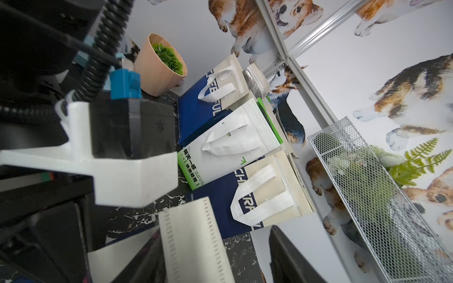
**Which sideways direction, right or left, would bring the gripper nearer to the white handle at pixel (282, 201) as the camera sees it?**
right

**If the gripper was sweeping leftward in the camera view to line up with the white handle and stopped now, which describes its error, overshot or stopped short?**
overshot

